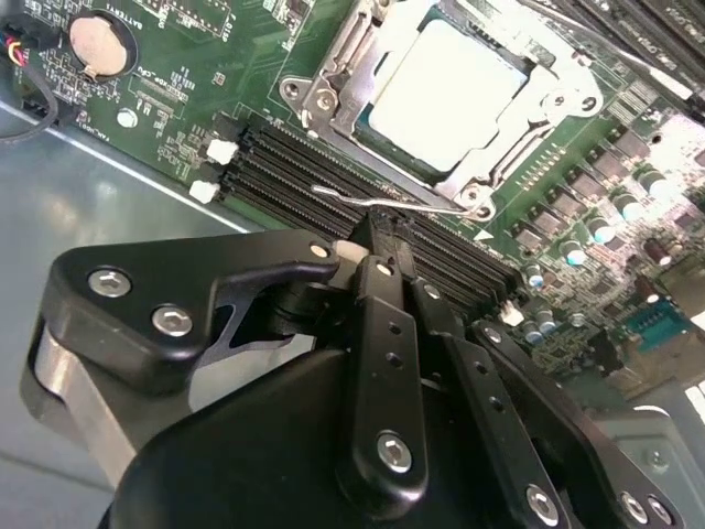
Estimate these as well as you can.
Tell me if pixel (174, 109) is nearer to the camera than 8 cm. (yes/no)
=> No.
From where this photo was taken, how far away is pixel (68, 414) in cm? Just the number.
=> 7.4
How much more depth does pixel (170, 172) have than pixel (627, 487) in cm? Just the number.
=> 10.8
